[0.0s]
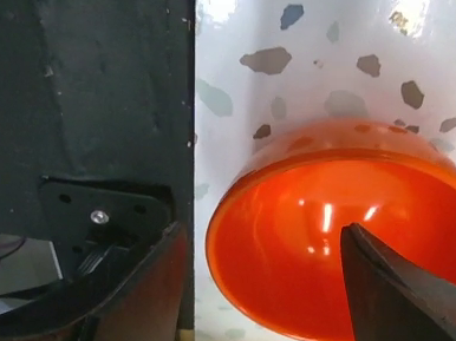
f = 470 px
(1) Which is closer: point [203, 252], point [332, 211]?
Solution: Point [332, 211]
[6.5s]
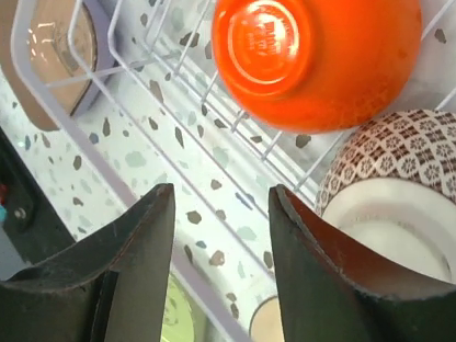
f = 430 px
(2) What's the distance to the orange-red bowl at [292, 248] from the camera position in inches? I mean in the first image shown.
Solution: 8.9 inches
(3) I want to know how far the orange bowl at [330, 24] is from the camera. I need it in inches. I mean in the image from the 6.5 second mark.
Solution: 6.9 inches
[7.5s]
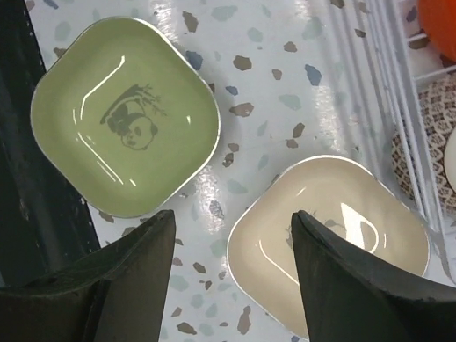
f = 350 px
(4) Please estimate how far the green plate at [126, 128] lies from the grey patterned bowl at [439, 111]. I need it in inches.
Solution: 10.0 inches
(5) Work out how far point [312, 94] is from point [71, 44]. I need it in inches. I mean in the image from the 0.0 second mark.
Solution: 4.1 inches
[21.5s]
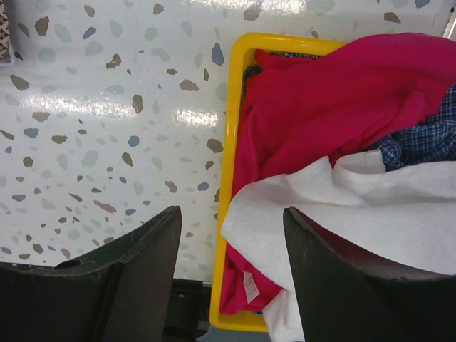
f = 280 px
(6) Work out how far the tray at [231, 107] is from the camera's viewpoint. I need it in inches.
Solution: 9.8 inches
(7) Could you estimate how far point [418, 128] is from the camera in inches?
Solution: 10.3 inches
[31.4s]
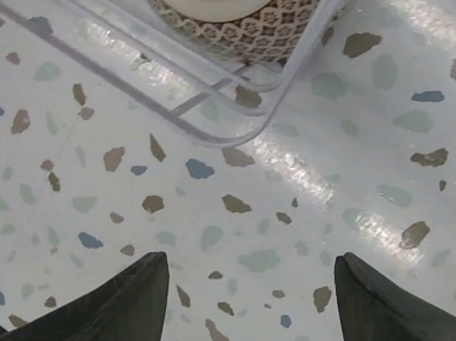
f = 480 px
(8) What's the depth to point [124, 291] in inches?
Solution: 4.2 inches
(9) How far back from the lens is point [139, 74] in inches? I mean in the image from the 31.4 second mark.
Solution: 11.8 inches
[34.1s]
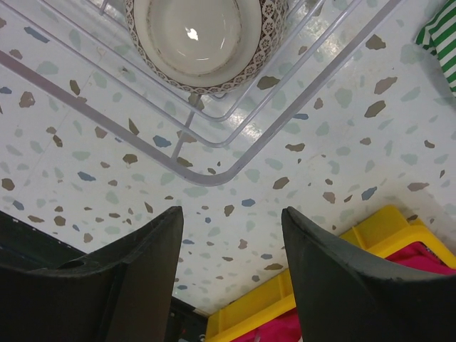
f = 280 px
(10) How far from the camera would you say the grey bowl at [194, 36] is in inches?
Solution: 6.2 inches
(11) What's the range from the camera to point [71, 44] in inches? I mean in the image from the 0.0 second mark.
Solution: 7.8 inches
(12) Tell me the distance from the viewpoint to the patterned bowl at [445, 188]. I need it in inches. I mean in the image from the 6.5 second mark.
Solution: 6.9 inches
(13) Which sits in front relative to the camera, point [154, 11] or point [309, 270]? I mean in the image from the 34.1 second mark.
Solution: Point [309, 270]
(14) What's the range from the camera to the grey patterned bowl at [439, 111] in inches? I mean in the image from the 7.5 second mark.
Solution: 9.2 inches
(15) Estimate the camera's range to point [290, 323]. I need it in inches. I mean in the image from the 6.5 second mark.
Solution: 4.2 inches
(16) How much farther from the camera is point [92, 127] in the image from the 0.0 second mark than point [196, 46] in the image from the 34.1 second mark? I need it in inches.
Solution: 2.6 inches
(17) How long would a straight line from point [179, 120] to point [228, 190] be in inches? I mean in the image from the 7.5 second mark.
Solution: 3.0 inches
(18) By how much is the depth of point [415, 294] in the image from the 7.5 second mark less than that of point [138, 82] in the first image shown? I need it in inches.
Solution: 5.7 inches
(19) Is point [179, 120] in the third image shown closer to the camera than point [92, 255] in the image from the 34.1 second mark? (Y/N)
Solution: N
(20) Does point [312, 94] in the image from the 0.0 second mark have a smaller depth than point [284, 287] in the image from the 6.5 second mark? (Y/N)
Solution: N
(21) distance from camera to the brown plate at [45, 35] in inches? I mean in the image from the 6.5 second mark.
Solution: 16.6 inches
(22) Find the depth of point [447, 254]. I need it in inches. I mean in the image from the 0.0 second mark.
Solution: 7.4 inches
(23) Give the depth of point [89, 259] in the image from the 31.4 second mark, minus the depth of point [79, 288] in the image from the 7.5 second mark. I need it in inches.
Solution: 10.9 inches
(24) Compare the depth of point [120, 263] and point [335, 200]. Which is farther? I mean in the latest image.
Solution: Point [335, 200]
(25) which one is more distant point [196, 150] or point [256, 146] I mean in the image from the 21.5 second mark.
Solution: Point [196, 150]
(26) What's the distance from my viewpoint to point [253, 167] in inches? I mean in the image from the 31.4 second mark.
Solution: 11.5 inches
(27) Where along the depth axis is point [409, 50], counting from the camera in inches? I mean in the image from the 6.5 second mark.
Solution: 7.8 inches
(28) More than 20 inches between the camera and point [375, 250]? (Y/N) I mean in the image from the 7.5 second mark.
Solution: N
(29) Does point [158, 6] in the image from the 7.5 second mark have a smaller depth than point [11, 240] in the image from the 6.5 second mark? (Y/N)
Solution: Y
